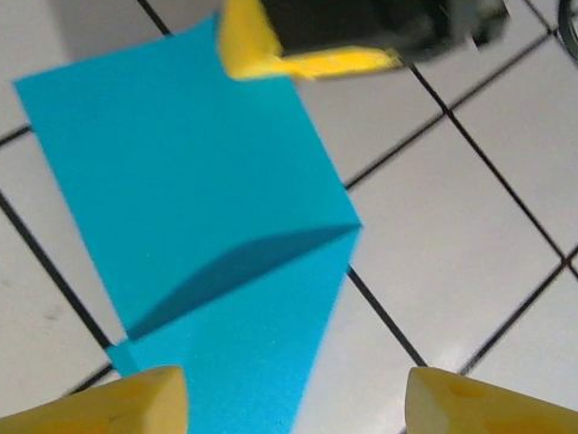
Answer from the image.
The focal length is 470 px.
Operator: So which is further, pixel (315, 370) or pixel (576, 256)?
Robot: pixel (576, 256)
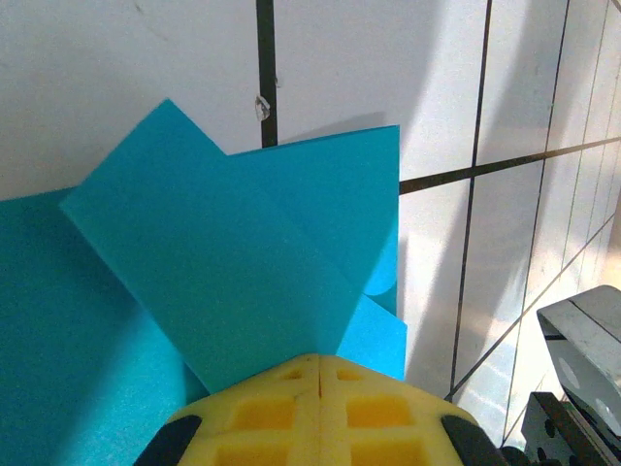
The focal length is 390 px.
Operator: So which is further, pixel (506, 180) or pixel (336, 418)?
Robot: pixel (506, 180)
